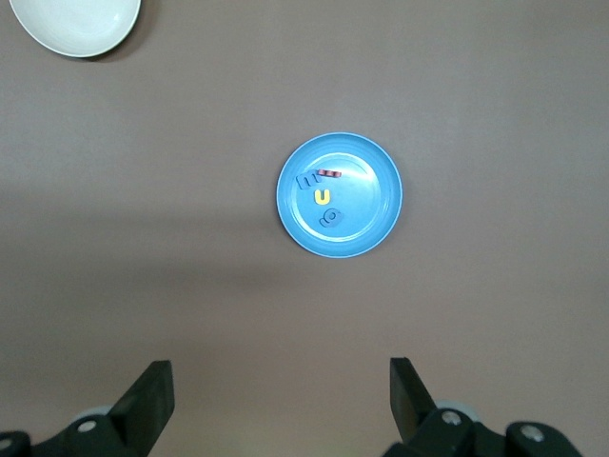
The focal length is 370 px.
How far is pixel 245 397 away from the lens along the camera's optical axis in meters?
0.657

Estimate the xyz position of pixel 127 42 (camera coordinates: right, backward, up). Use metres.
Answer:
(-0.281, -0.572, 0.294)

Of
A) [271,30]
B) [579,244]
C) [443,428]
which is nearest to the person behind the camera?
[443,428]

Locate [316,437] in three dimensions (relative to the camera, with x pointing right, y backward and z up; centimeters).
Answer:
(1.8, -66.6, -37.8)

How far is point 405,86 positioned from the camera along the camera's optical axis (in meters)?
0.577

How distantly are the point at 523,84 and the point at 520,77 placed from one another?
0.011 m

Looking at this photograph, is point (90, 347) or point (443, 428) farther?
point (90, 347)

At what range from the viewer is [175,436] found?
67.0cm

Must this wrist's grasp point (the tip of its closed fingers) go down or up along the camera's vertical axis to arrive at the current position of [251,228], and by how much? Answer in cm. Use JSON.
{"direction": "up", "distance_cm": 6.1}

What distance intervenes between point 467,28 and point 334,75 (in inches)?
8.54

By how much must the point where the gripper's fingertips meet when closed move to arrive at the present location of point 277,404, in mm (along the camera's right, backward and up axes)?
(-41, -494, -253)

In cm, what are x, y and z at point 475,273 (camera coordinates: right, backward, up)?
(28.5, -61.9, -7.4)

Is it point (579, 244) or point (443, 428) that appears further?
point (579, 244)

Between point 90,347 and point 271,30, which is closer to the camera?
point 271,30

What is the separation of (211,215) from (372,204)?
0.868 ft

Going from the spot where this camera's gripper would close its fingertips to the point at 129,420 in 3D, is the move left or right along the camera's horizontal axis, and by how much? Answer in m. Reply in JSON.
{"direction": "left", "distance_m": 0.044}

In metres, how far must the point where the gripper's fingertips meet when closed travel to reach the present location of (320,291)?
0.466

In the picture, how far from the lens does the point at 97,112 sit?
0.588 meters

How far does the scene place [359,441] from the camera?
0.666 metres

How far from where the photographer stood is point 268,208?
0.607 metres

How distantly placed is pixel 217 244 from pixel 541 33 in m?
0.610

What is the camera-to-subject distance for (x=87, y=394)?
2.168 ft

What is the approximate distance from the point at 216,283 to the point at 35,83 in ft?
1.412

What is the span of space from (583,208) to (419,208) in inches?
10.69

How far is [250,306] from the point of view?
2.073 ft

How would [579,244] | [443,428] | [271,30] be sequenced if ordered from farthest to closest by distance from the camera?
[579,244] → [271,30] → [443,428]

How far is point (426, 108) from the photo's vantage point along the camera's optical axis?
1.907 ft
